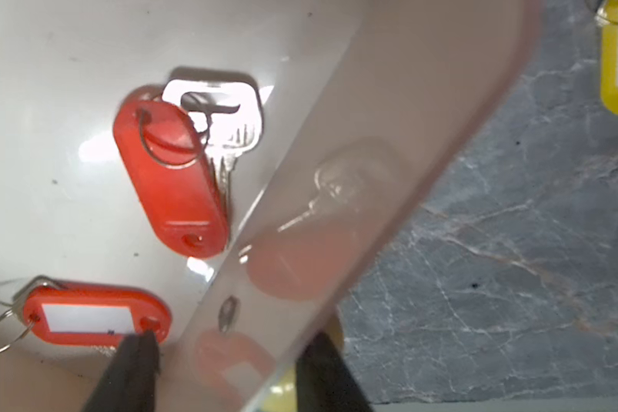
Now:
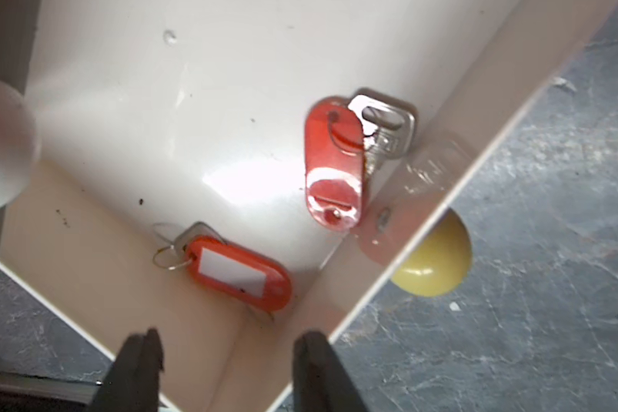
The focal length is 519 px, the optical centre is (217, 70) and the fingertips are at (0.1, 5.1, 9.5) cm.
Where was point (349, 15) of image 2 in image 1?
[140, 13]
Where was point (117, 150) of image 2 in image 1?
out of view
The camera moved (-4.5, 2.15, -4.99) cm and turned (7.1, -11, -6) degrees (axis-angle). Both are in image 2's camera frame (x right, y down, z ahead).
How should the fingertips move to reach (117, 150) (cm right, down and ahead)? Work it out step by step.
Same point in image 1: out of view, so can't triangulate
Depth ≈ 23.6 cm
Right of the camera ≈ -4.6 cm
Down from the camera ≈ 3.4 cm
From the fingertips = (right, down, depth) − fingertips = (-4.6, 3.4, 23.6) − (0.1, 5.1, 9.5) = (-4.7, -1.7, 14.1) cm
If I closed now, would that point be between the fingertips? no
